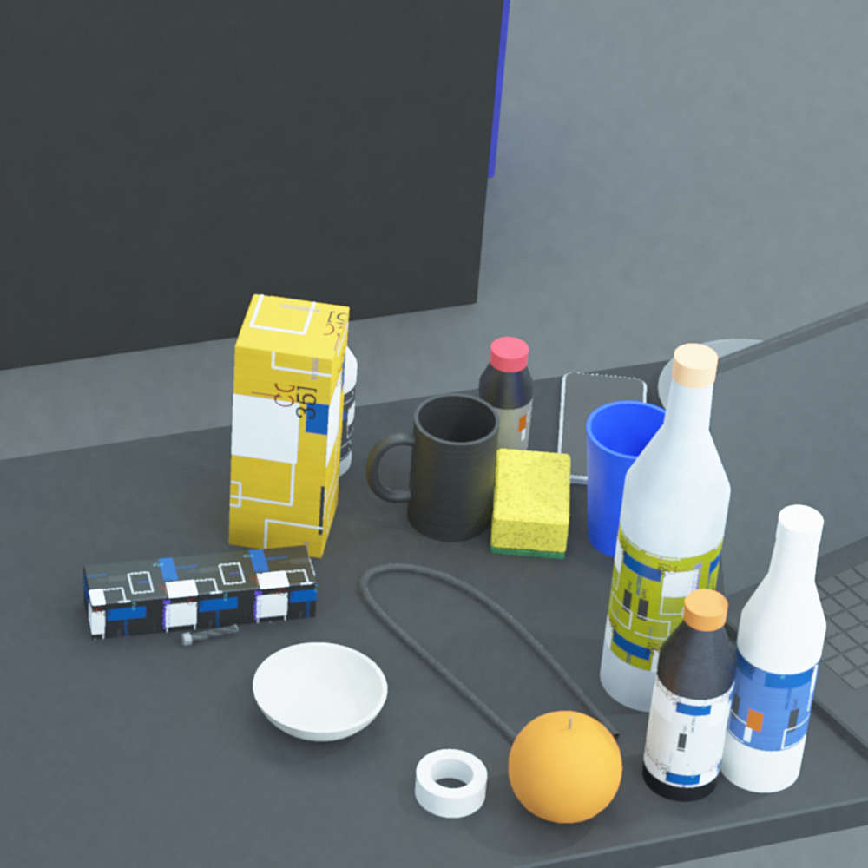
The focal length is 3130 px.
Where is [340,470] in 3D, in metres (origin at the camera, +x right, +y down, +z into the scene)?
(-0.076, 0.029, 2.542)

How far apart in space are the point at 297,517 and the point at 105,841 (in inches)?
13.82

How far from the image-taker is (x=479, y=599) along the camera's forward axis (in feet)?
7.96

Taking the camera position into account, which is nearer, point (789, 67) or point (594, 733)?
point (594, 733)

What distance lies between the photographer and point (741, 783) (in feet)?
7.48

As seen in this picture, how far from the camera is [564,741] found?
7.218 ft

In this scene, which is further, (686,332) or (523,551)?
(686,332)

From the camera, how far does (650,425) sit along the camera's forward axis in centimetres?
247.3

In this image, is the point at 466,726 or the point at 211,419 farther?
the point at 211,419

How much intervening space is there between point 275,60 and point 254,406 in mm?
1729

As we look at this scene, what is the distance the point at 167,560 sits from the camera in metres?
2.39

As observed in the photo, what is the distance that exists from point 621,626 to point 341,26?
1880 mm

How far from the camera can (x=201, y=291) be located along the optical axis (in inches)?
166.41

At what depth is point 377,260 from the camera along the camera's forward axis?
4.29m

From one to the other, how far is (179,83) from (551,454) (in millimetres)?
1621

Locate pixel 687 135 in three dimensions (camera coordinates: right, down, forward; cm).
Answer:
(38.8, -45.8, 480.0)

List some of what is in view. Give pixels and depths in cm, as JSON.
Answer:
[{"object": "mug", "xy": [445, 467], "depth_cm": 244.2}, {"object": "box", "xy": [287, 424], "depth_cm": 238.5}]

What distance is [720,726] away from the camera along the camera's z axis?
2.23 metres
